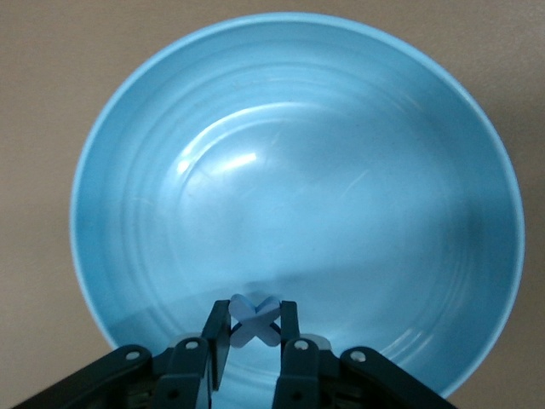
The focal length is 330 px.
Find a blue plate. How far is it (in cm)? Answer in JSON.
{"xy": [294, 157], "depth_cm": 15.5}
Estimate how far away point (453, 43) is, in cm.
14.0
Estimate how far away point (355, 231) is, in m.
0.16
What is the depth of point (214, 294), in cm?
17.6
